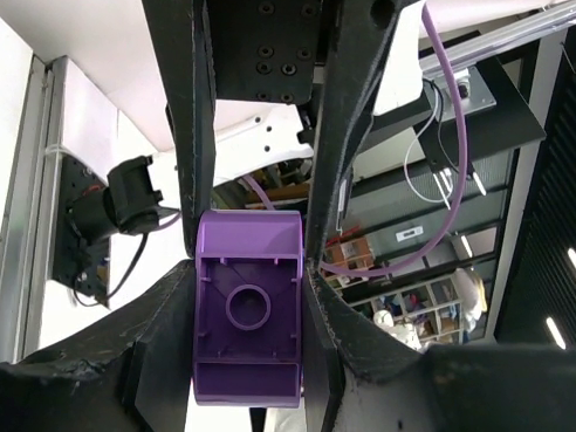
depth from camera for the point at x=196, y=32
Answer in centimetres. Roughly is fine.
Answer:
14 cm.
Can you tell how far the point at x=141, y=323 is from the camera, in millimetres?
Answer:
91 mm.
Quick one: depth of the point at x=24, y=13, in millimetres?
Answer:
662 mm.
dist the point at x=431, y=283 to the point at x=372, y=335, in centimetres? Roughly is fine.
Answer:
517 cm.
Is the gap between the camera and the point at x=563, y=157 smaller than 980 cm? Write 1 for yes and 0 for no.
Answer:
1
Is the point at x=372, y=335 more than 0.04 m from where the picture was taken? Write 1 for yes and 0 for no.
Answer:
1
